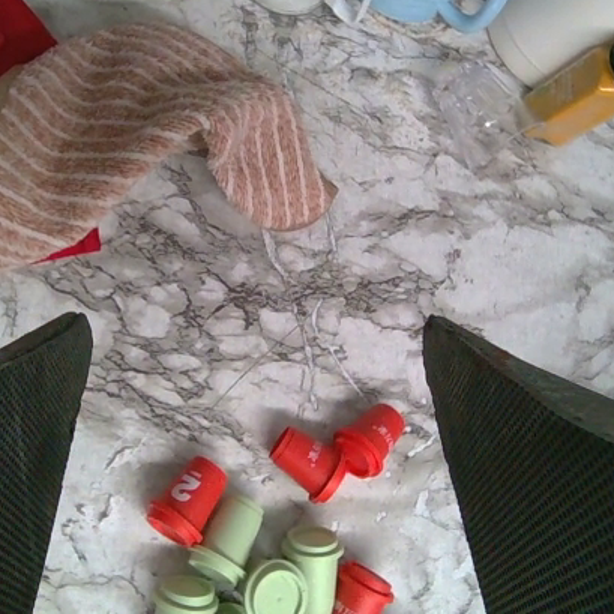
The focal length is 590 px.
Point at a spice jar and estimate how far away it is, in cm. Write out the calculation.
Location: (607, 81)
Opposite edges: (576, 60), (608, 117)
Apparent span = √((608 - 576)² + (117 - 60)²) = 65 px
Physical span ≈ 5.2 cm
Distance from the camera = focal length × physical span / apparent span = 590 × 5.2 / 65 = 47.2 cm
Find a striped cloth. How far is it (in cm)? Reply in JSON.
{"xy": [83, 119], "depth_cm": 33.6}
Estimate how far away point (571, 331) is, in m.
0.477
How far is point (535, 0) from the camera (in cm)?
47.5
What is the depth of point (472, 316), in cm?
45.0
